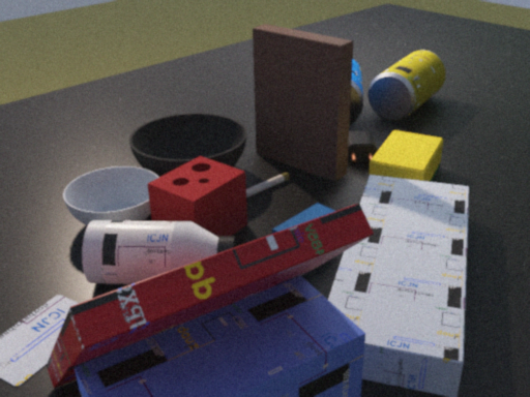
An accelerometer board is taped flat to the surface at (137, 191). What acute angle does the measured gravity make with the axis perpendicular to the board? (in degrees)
Approx. 49 degrees.
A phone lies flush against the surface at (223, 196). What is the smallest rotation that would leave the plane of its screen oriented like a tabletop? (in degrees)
Approx. 90 degrees.
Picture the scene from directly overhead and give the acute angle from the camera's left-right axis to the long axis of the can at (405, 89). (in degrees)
Approx. 56 degrees.
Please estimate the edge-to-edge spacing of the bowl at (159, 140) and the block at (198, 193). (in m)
Approx. 0.012 meters.
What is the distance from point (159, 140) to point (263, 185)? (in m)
Approx. 0.145 meters.
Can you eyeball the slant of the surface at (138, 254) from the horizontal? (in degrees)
Approx. 59 degrees.
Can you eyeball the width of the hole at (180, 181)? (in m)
Approx. 0.016 meters.
